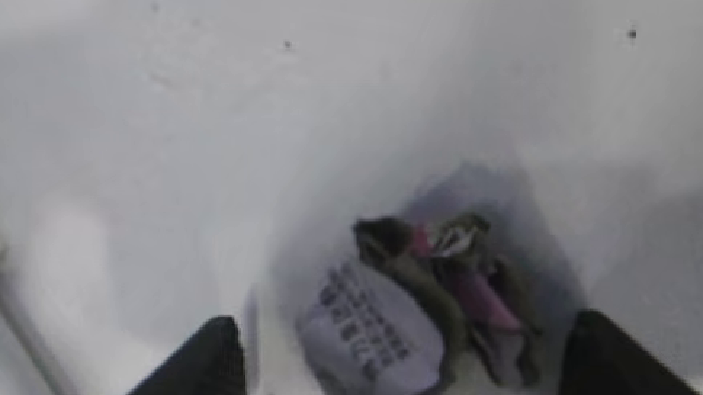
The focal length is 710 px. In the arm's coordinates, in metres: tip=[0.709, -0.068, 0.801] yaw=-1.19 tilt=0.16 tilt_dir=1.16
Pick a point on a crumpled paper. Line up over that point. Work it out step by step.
Crumpled paper: at (405, 344)
Spot straight below the gripper: (399, 333)
Offset right in the image ≈ 0.003 m
Offset up in the image ≈ 0.011 m
Image right, in the arm's axes = (cos(yaw), sin(yaw)) = (cos(-1.19), sin(-1.19)) = (0.372, -0.928)
Image up, in the arm's axes = (-sin(yaw), cos(yaw)) = (0.928, 0.372)
Move = offset right × image right + offset up × image up = 0.003 × (0.372, -0.928) + 0.011 × (0.928, 0.372) = (0.011, 0.001) m
New position = tip + move = (0.709, -0.068) + (0.011, 0.001) = (0.720, -0.067) m
Length of the move = √(0.011² + 0.001²) = 0.011 m
Lined up to begin with (within 0.02 m)? 0.011 < 0.02, so yes
